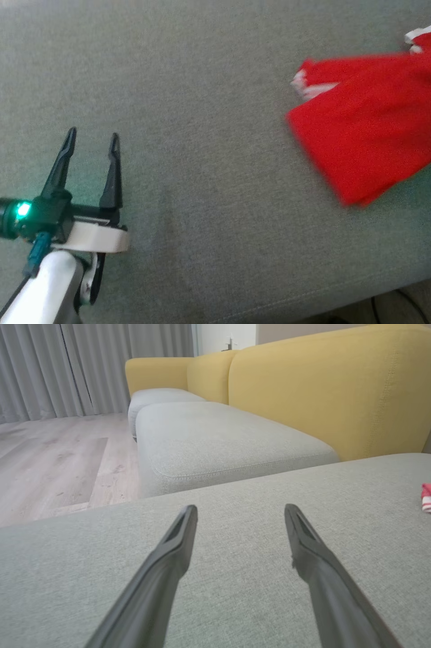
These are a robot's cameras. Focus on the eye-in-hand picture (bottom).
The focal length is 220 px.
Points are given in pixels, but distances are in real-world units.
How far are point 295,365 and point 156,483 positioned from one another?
713 mm

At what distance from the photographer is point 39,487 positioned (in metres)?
1.233

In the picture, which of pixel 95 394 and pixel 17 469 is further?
pixel 95 394

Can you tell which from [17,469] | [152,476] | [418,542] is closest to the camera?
[418,542]

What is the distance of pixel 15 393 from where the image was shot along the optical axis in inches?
112.34

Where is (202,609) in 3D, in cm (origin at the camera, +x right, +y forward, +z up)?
(-1.0, 15.9, -9.1)

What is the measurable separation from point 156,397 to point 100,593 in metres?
1.877

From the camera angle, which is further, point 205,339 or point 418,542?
point 205,339

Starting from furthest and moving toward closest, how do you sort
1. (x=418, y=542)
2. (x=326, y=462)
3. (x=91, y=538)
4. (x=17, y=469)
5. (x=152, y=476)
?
(x=17, y=469) → (x=326, y=462) → (x=152, y=476) → (x=91, y=538) → (x=418, y=542)

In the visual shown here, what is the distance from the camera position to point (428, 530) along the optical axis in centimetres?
21.0

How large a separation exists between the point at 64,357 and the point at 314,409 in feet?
10.855

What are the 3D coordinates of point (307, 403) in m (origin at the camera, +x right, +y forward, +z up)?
(0.343, 0.796, 0.307)

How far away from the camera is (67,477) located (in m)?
1.331

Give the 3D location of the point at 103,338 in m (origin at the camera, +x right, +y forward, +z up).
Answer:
(-1.403, 2.925, 1.853)

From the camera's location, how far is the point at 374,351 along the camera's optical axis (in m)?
0.539

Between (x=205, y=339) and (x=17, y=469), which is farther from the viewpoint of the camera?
(x=205, y=339)

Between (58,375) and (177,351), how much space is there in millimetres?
1564

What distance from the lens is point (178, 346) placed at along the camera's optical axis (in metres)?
3.240

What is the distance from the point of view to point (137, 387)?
263.0 centimetres

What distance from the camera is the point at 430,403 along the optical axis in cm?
57.0

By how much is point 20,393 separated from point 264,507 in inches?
147.72

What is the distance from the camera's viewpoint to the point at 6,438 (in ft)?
7.335

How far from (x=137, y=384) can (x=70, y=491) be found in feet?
6.076
